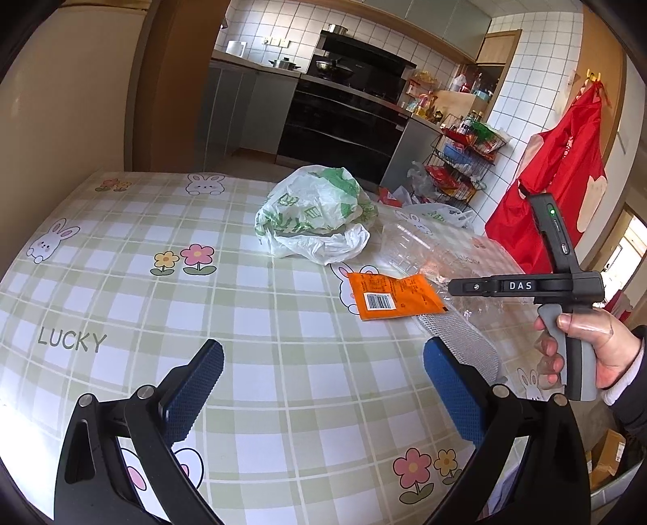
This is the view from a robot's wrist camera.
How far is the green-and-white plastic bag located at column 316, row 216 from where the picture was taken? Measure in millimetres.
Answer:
Around 316mm
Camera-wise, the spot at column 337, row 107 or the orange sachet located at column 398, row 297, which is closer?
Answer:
The orange sachet located at column 398, row 297
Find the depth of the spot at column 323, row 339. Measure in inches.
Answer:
Around 9.4in
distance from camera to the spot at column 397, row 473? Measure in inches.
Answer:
Around 5.9in
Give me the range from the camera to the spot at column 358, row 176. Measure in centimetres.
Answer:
Around 202.2cm
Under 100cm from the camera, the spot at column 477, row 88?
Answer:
No
